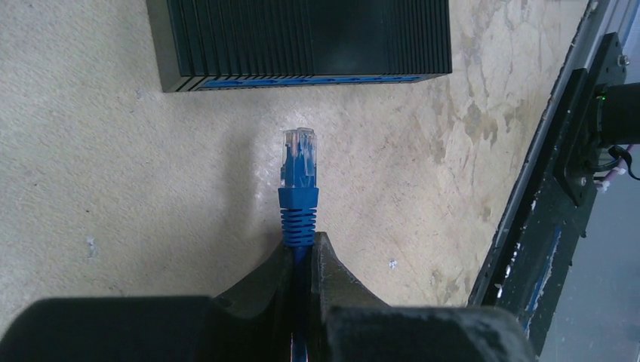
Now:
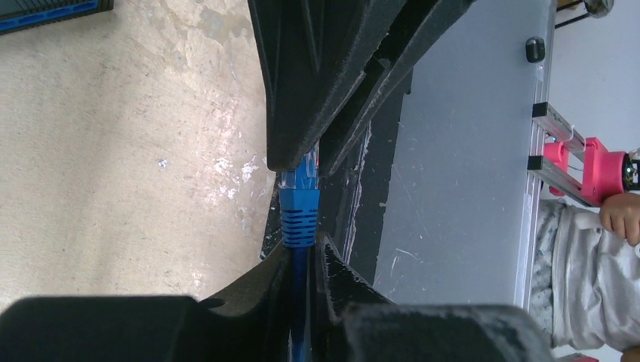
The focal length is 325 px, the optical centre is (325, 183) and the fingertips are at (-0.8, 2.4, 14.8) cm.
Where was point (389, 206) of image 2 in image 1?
[540, 360]
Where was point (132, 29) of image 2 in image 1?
[419, 107]
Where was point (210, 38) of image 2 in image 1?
[467, 134]
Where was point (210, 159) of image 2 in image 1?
[428, 269]
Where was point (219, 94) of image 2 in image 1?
[456, 197]
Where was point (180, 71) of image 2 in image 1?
[437, 163]
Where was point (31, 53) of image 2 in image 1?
[340, 110]
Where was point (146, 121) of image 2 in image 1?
[396, 211]
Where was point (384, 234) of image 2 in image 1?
out of view
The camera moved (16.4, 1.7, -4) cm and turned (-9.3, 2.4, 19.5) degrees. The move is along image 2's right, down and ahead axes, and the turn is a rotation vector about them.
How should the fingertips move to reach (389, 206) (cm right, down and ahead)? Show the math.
Match in image 1: (540, 360)
Lens distortion: small
Corrected for the turn = (540, 360) rotated by (9.3, -2.4, -19.5) degrees = (545, 223)
Parallax in x = 545 − 389 = 156 px
Pixels from centre = 545 − 325 = 220 px
Depth = (focal length × move right − pixels from centre × move ahead) ÷ parallax = (325 × 16.4 − 220 × (-4)) ÷ 156 = (5330 − (-880)) ÷ 156 = 6210 ÷ 156 = 39.8 cm
Right of the camera = (x − centre x) × depth ÷ focal length = (389 − 325) × 39.8 ÷ 325 = 7.8 cm
Down from the camera = (y − centre y) × depth ÷ focal length = (206 − 183) × 39.8 ÷ 325 = 2.8 cm
Offset = (right, down, depth) − fingertips = (7.8, 2.8, 39.8) − (-0.8, 2.4, 14.8) = (8.6, 0.4, 25.0) cm
Is that point where the fingertips would close? no
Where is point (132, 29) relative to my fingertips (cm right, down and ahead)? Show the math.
Match in image 1: (419, 107)
Lens distortion: small
Corrected for the turn = (419, 107) rotated by (9.3, -2.4, -19.5) degrees = (369, 24)
Parallax in x = 369 − 132 = 237 px
Pixels from centre = 369 − 325 = 44 px
Depth = (focal length × move right − pixels from centre × move ahead) ÷ parallax = (325 × 16.4 − 44 × (-4)) ÷ 237 = (5330 − (-176)) ÷ 237 = 5506 ÷ 237 = 23.2 cm
Right of the camera ≈ -13.9 cm
Down from the camera ≈ -11.2 cm
Offset = (right, down, depth) − fingertips = (-13.9, -11.2, 23.2) − (-0.8, 2.4, 14.8) = (-13.1, -13.6, 8.4) cm
Is that point where the fingertips would close? no
